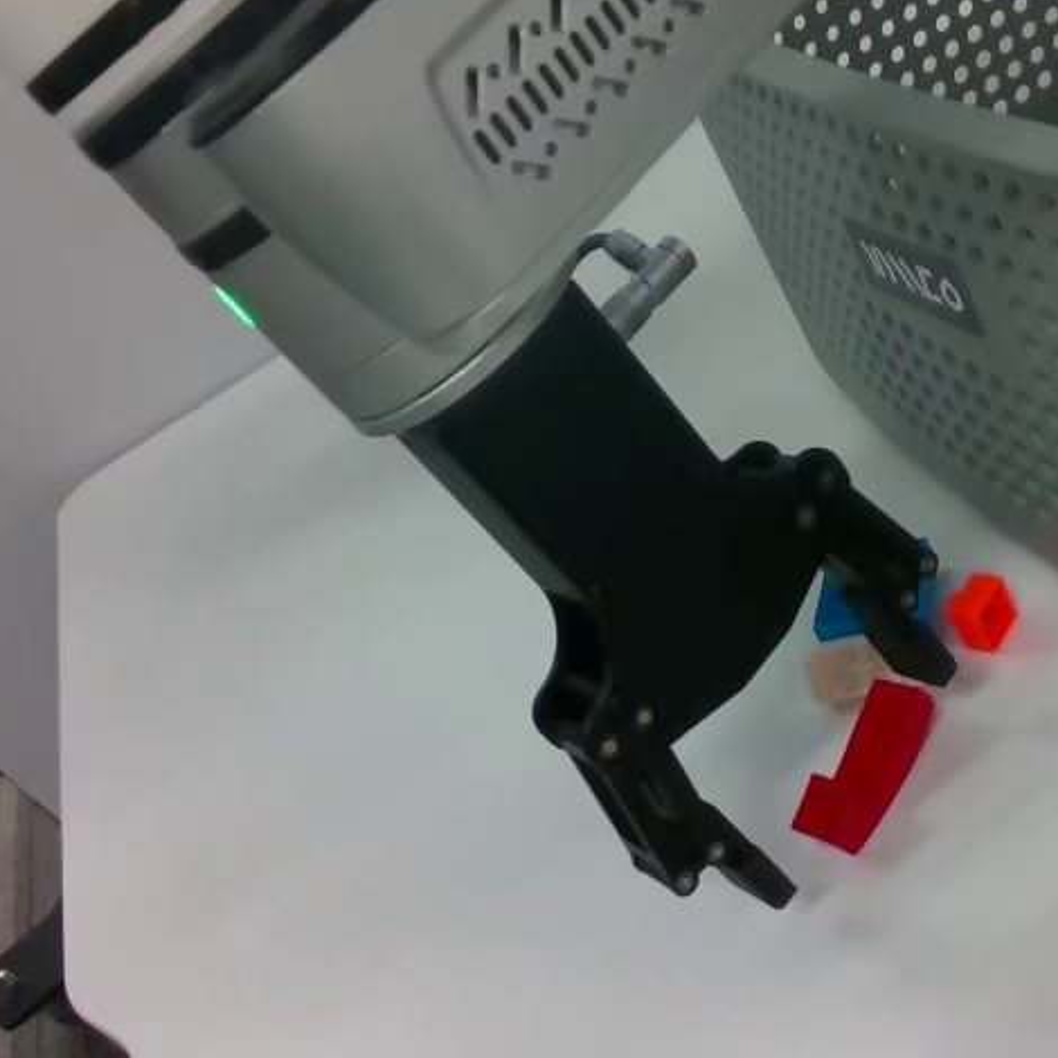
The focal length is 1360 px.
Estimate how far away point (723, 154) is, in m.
0.426
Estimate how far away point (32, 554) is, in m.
0.735
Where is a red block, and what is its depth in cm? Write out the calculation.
Pixel: (982, 613)
Edges: (959, 637), (1007, 589)
Size in pixels = √((1007 − 959)² + (637 − 589)²) = 68 px
Actual size ≈ 1.8 cm
Distance from the camera = focal length × actual size / size in pixels = 1360 × 1.8 / 68 = 36.0 cm
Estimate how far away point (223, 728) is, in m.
0.513
